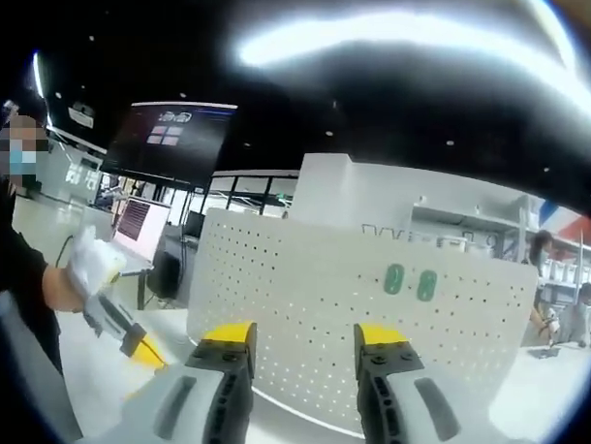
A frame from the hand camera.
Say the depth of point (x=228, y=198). Roughly 4891 millimetres
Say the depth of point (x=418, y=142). Roughly 2119 millimetres
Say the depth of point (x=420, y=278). Roughly 244 millimetres
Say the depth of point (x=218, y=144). Roughly 628 millimetres
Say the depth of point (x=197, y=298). Roughly 448 millimetres
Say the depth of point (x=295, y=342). Roughly 308 millimetres
